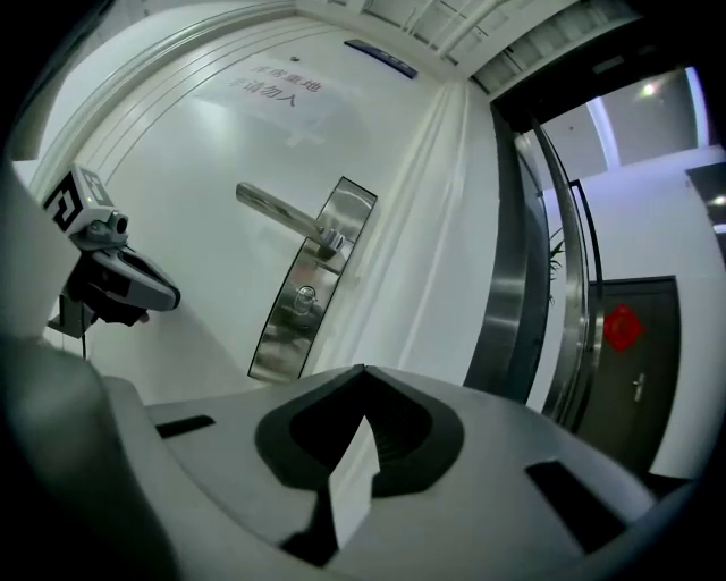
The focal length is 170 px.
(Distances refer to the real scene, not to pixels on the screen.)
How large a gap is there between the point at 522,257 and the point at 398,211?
30.1cm

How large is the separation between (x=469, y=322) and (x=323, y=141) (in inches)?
16.95

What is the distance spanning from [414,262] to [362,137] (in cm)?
26.9

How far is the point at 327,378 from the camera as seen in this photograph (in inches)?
3.62

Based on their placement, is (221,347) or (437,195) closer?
(221,347)

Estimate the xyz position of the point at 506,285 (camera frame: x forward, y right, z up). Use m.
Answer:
(0.306, 0.303, 0.001)

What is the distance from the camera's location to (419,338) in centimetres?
23.7

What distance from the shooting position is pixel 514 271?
0.30 metres

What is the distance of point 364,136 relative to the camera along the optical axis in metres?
0.28

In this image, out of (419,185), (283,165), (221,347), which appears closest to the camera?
(221,347)

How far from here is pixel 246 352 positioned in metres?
0.19

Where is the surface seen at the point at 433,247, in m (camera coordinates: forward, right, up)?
(0.249, 0.106, 0.058)

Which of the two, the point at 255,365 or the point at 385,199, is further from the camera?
the point at 385,199

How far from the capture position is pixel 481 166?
1.223ft

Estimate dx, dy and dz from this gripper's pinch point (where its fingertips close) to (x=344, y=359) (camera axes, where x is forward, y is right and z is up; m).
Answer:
(0.103, -0.019, -0.041)

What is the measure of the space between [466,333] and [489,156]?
575mm

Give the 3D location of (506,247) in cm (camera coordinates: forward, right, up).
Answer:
(33.5, 33.7, 9.0)

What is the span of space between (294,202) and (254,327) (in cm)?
18.4

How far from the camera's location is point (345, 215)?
0.809 ft

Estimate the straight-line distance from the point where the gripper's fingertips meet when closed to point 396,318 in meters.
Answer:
0.13

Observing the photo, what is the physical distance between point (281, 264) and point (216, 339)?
136 mm

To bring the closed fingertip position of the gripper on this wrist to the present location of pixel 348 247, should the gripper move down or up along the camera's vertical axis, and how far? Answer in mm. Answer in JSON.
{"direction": "up", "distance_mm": 108}

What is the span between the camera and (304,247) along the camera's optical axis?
22.4 centimetres

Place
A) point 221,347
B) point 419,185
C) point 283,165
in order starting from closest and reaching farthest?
point 221,347
point 283,165
point 419,185

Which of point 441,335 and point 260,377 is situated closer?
point 260,377

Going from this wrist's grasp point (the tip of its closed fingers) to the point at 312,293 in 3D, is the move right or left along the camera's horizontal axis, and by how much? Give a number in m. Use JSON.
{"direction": "left", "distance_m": 0.062}

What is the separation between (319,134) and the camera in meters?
0.24
